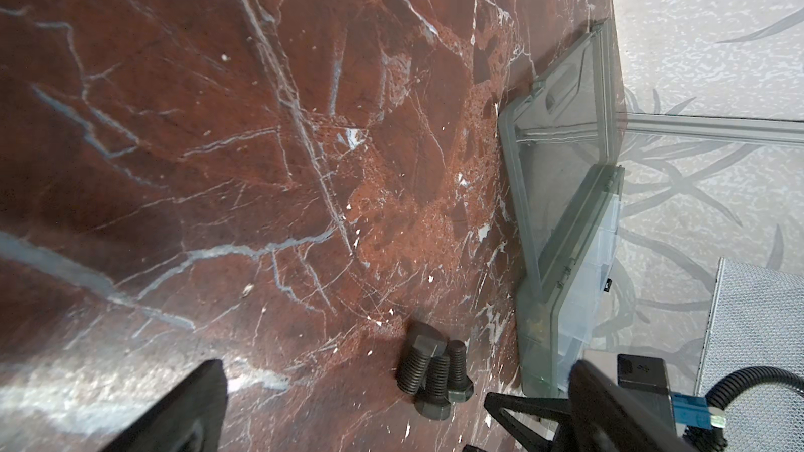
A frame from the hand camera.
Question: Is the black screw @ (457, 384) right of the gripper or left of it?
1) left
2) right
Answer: 2)

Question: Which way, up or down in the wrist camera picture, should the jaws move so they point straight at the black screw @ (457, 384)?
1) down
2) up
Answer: 1)

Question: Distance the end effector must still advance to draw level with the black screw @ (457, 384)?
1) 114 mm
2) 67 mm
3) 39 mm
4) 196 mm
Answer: 1)

